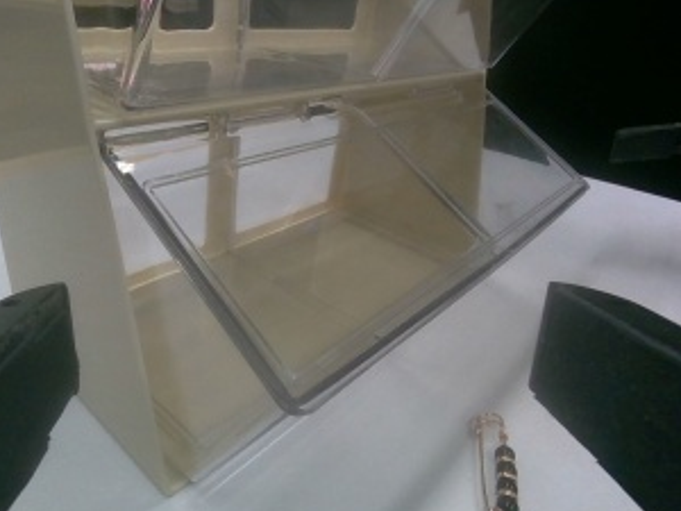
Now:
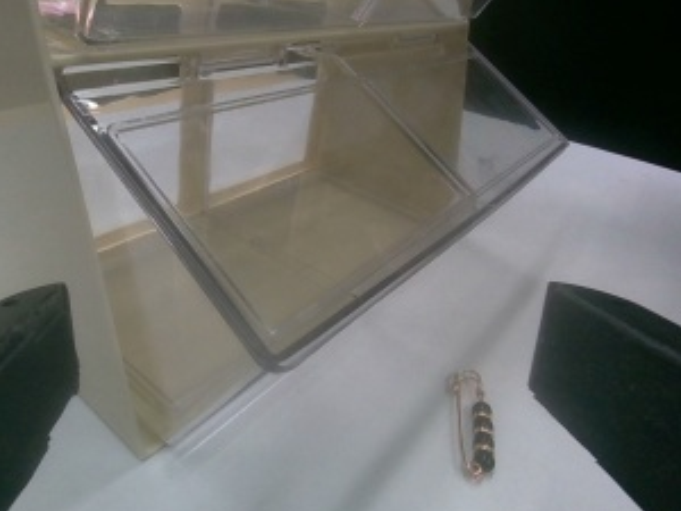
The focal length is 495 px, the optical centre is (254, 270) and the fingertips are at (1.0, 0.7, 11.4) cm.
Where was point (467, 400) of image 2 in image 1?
[489, 443]
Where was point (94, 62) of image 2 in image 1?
[132, 125]
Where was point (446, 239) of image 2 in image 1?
[467, 282]
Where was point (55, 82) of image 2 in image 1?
[97, 142]
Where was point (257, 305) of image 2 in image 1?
[277, 347]
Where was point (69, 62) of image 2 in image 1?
[110, 126]
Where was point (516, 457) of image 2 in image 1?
[540, 504]
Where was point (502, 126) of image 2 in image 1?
[521, 170]
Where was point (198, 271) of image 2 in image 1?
[222, 314]
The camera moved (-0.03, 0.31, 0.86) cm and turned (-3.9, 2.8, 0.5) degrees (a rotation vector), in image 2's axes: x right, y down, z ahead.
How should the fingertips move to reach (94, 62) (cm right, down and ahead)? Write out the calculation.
Match in image 1: (132, 125)
Lens distortion: small
Without the rotation = (132, 125) rotated by (3.9, -2.8, -0.5) degrees = (101, 87)
Disparity in y = 87 - 62 = 25 px
Pixels from centre = 87 - 270 = -183 px
Depth = (focal length * move down - pixels from centre * move ahead) / disparity = (495 * 0.31 - (-183) * 0.86) / 25 = (153.45 - (-157.38)) / 25 = 310.83 / 25 = 12.4 cm
Right of the camera = (x - centre x) * depth / focal length = (94 - 254) * 12.4 / 495 = -4.0 cm
Down from the camera = (y - centre y) * depth / focal length = (62 - 270) * 12.4 / 495 = -5.2 cm
Offset = (right, down, depth) - fingertips = (-4.0, -5.2, 12.4) - (1.0, 0.7, 11.4) = (-5.0, -5.9, 1.0) cm
Would closing now pinch that exact spot? no
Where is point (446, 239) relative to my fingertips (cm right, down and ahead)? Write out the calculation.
Match in image 1: (467, 282)
Lens distortion: small, but there's too little parallax to triangulate reliably
Estimated depth: about 17.5 cm
Right of the camera = (x - centre x) * depth / focal length = (446 - 254) * 17.5 / 495 = 6.8 cm
Down from the camera = (y - centre y) * depth / focal length = (239 - 270) * 17.5 / 495 = -1.1 cm
Offset = (right, down, depth) - fingertips = (6.8, -1.1, 17.5) - (1.0, 0.7, 11.4) = (5.8, -1.8, 6.1) cm
Would closing now pinch that exact spot? no
